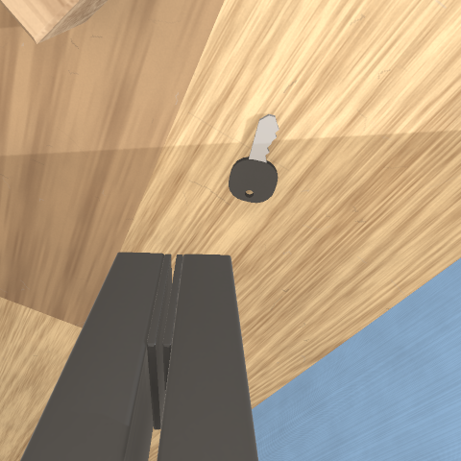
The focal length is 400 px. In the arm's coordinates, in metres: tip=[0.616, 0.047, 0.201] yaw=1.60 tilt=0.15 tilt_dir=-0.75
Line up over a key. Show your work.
Key: at (256, 166)
Spot straight below the gripper: (222, 116)
Offset right in the picture ≈ 0.016 m
Offset up in the picture ≈ -0.019 m
Picture right, in the arm's axes = (cos(yaw), sin(yaw)) = (cos(1.60), sin(1.60)) = (-0.029, 1.000)
Picture up, in the arm's axes = (-sin(yaw), cos(yaw)) = (-1.000, -0.029)
Move = offset right * picture right + offset up * picture up = 0.016 * (-0.029, 1.000) + (-0.019) * (-1.000, -0.029) = (0.019, 0.017) m
New position = tip + move = (0.616, 0.047) + (0.019, 0.017) = (0.635, 0.064) m
Length of the move = sqrt(0.019^2 + 0.017^2) = 0.025 m
Lined up before the move (within 0.02 m)? 0.025 >= 0.02, so no
